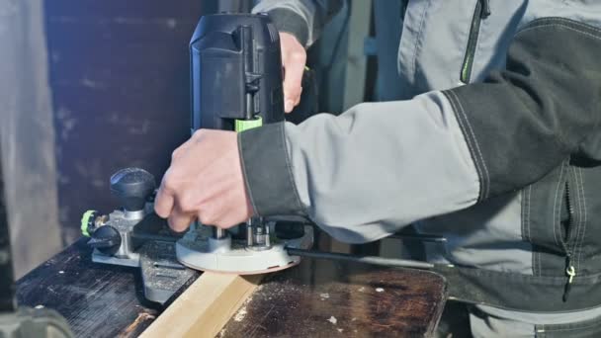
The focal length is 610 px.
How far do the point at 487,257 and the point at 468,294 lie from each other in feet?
0.28

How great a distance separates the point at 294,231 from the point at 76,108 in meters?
1.21

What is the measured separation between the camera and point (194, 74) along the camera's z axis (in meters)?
0.91

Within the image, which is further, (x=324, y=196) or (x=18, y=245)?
(x=18, y=245)

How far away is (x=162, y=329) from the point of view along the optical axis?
783 millimetres

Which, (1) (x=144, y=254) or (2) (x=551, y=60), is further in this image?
(1) (x=144, y=254)

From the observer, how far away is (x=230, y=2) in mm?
1624

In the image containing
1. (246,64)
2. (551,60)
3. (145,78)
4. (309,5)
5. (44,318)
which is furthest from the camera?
(145,78)

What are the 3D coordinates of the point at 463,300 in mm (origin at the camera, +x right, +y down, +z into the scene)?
(274, 223, 1028)

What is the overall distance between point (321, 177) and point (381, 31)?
0.52m

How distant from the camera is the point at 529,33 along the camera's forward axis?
0.76 meters

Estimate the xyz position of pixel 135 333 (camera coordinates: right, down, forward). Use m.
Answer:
(-0.23, 0.23, 0.85)

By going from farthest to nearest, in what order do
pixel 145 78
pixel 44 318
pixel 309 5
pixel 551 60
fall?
pixel 145 78 → pixel 309 5 → pixel 551 60 → pixel 44 318

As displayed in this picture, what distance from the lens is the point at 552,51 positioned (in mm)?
741

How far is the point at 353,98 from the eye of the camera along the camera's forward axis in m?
1.94

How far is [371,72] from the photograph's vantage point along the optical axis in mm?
1933

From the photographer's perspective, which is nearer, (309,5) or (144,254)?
(144,254)

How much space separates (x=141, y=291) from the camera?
96 centimetres

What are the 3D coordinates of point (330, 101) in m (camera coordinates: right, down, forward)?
(0.10, -0.22, 1.96)

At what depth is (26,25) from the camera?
6.26 feet

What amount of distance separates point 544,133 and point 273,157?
13.1 inches

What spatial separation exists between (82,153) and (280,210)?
1.39 meters

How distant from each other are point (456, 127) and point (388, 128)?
0.08 m
